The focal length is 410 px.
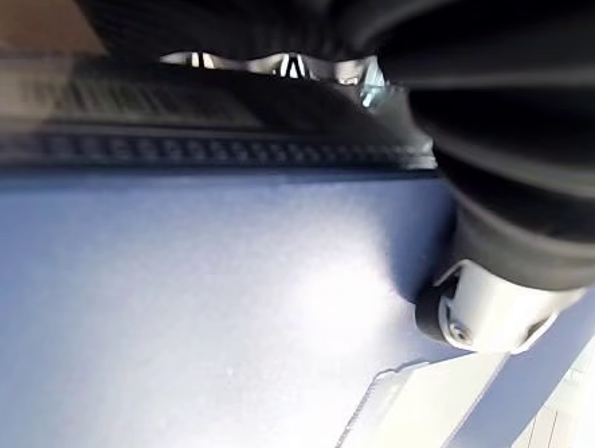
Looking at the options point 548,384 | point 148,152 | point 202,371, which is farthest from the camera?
point 548,384

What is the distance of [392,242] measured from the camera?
0.083 metres

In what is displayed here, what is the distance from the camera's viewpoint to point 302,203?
2.74 inches

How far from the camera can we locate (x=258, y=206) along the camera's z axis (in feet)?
0.220

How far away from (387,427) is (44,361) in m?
0.110

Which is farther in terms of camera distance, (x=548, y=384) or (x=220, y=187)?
(x=548, y=384)

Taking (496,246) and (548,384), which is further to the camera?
(548,384)

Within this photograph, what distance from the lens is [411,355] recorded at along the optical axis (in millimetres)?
112

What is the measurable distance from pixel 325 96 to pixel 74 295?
0.194ft

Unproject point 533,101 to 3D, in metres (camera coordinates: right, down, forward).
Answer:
(0.031, -0.016, 0.054)

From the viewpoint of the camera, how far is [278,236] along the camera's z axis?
7.2 centimetres

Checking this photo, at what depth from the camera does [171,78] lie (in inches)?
3.03

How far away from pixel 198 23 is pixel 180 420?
0.268 ft

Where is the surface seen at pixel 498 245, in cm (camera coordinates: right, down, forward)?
(3.5, 0.4, 7.0)

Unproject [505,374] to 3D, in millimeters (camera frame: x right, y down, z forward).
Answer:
(78, 57, 145)

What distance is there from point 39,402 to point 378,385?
0.278ft

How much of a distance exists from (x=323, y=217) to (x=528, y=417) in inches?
7.07

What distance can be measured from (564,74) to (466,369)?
0.109 metres

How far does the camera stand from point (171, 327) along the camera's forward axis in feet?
0.244

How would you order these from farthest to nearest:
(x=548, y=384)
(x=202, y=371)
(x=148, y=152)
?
1. (x=548, y=384)
2. (x=202, y=371)
3. (x=148, y=152)

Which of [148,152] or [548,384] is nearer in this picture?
[148,152]

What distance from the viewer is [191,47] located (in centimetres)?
7.6

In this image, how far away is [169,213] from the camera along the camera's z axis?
6.2cm
